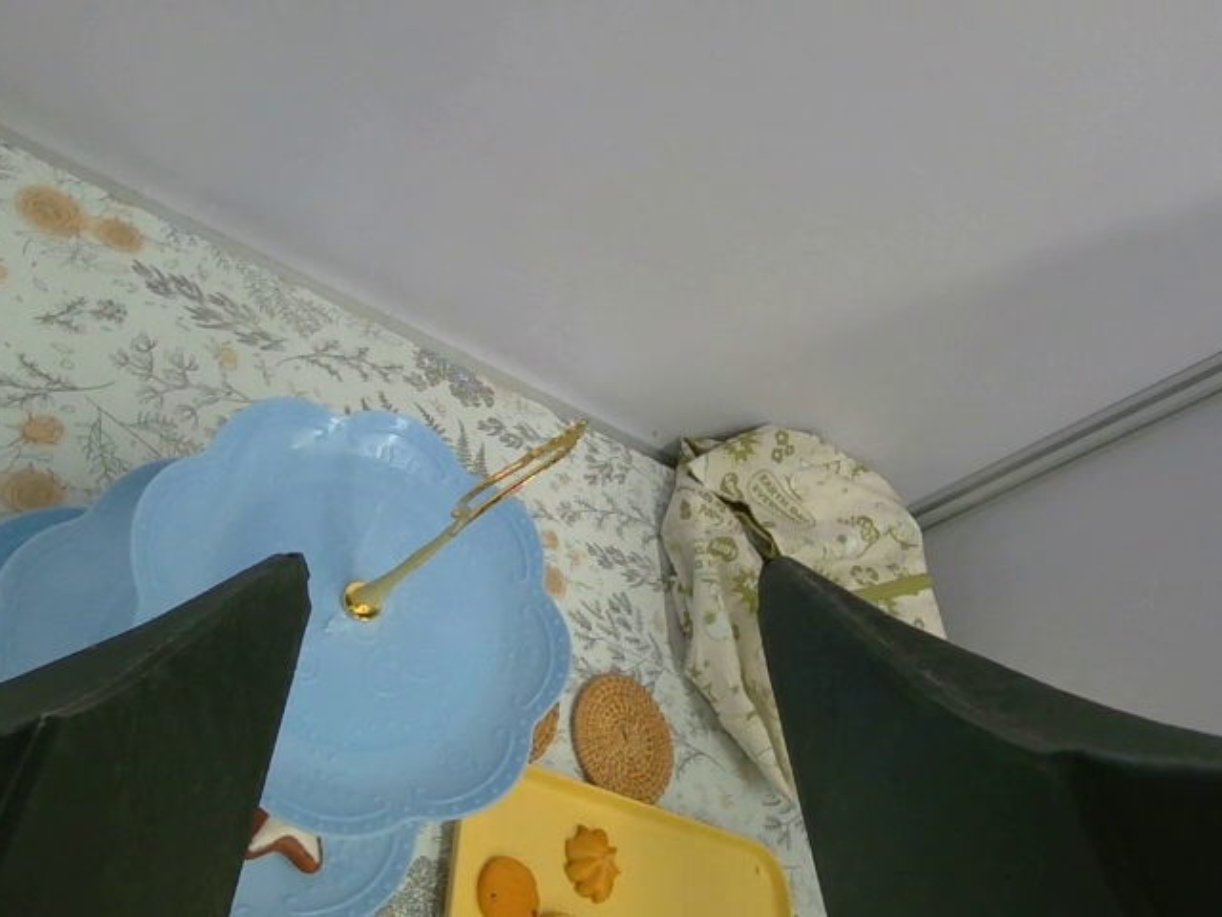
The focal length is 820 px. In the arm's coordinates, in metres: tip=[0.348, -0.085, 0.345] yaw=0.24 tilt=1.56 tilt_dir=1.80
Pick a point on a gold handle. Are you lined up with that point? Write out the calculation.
Gold handle: at (365, 593)
Where the gripper would land if lowered straight down: (57, 891)
Gap right in the image ≈ 0.027 m
Gap up in the image ≈ 0.063 m
Image right, in the arm's axes = (cos(yaw), sin(yaw)) = (cos(0.24), sin(0.24)) = (0.971, 0.238)
Image up, in the arm's axes = (-sin(yaw), cos(yaw)) = (-0.238, 0.971)
Move = gap right × image right + gap up × image up = 0.027 × (0.971, 0.238) + 0.063 × (-0.238, 0.971) = (0.011, 0.068) m
New position = tip + move = (0.348, -0.085) + (0.011, 0.068) = (0.359, -0.017) m
Length of the move = √(0.011² + 0.068²) = 0.069 m
Lined up (within 0.02 m)? 0.069 ≥ 0.02, so no
